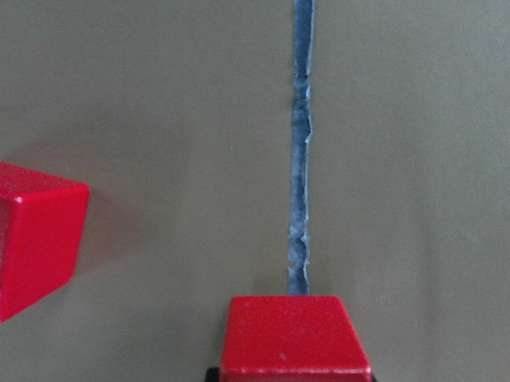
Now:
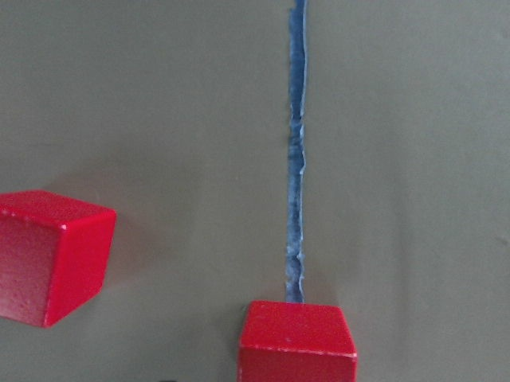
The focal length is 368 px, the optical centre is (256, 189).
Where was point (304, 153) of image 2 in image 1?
[311, 118]
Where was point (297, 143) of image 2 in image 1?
[303, 107]
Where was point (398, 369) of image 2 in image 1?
[415, 368]
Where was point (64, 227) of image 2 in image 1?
[19, 200]
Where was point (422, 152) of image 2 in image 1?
[447, 118]
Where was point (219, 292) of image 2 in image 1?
[210, 281]
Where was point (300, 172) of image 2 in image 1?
[306, 140]
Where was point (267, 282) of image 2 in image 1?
[266, 268]
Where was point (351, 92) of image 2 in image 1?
[366, 47]
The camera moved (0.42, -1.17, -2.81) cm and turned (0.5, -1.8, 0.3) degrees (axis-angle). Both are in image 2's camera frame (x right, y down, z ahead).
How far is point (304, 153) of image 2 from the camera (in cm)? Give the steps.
Same point in image 1: (311, 118)
Lens distortion: small
Corrected for the turn = (311, 118) rotated by (-0.5, 1.8, -0.3) degrees = (322, 121)
Shift in y = 121 - 153 = -32 px
Pixels from centre = 121 - 189 = -68 px
Depth = (focal length * move down - pixels from centre * move ahead) / shift = (368 * (-1.17) - (-68) * (-2.81)) / (-32) = (-430.56 - 191.08) / (-32) = -621.64 / (-32) = 19.4 cm
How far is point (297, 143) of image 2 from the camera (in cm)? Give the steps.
Same point in image 1: (303, 107)
Lens distortion: small
Corrected for the turn = (303, 107) rotated by (-0.5, 1.8, -0.3) degrees = (314, 110)
Shift in y = 110 - 143 = -33 px
Pixels from centre = 110 - 189 = -79 px
Depth = (focal length * move down - pixels from centre * move ahead) / shift = (368 * (-1.17) - (-79) * (-2.81)) / (-33) = (-430.56 - 221.99) / (-33) = -652.55 / (-33) = 19.8 cm
